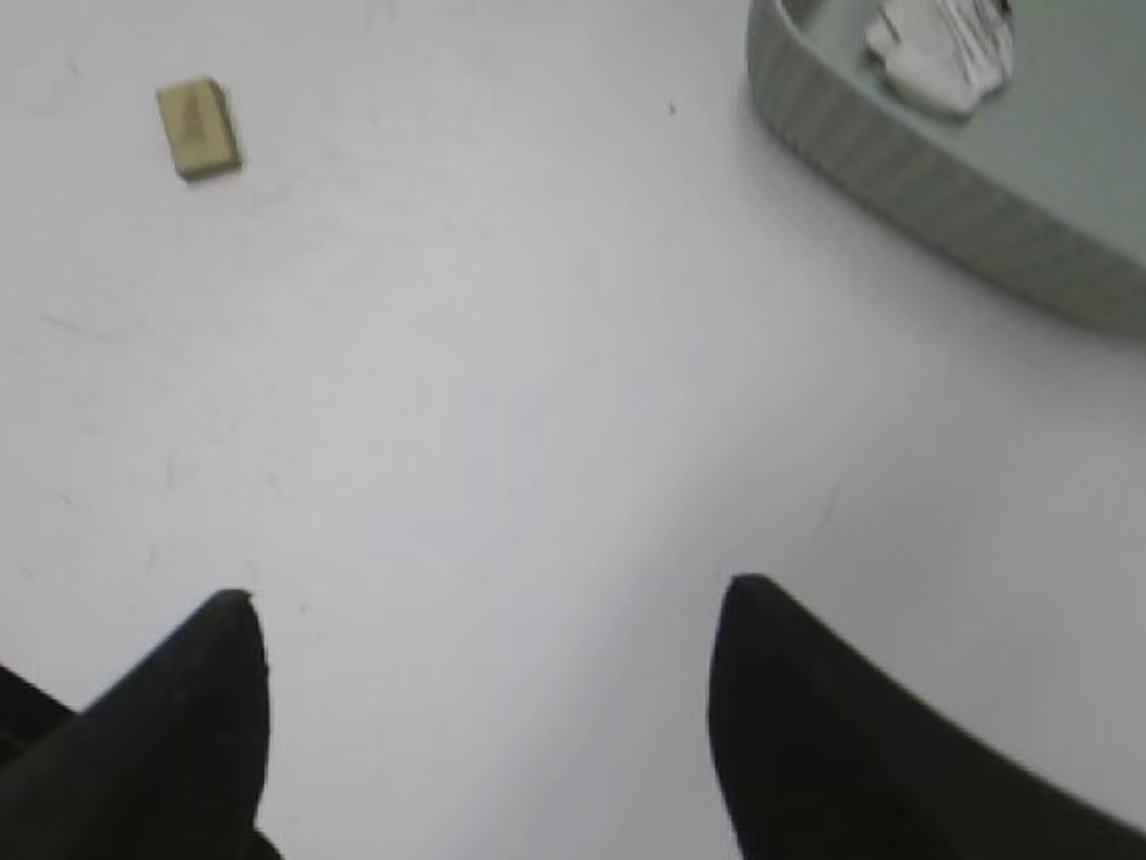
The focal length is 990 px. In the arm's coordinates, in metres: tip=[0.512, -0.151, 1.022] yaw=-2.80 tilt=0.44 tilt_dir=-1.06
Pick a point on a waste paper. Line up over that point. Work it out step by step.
Waste paper: at (945, 53)
Where the gripper would land: (528, 527)
Offset right in the picture ≈ 0.140 m
Offset up in the picture ≈ 0.159 m
Picture right, in the arm's axes = (cos(yaw), sin(yaw)) = (cos(-2.80), sin(-2.80)) = (-0.942, -0.335)
Picture up, in the arm's axes = (-sin(yaw), cos(yaw)) = (0.335, -0.942)
Move = offset right × picture right + offset up × picture up = 0.140 × (-0.942, -0.335) + 0.159 × (0.335, -0.942) = (-0.079, -0.197) m
New position = tip + move = (0.512, -0.151) + (-0.079, -0.197) = (0.433, -0.348) m
Distance to move = √((-0.079)² + (-0.197)²) = 0.212 m
Lined up before moving (within 0.02 m)? 0.212 ≥ 0.02, so no
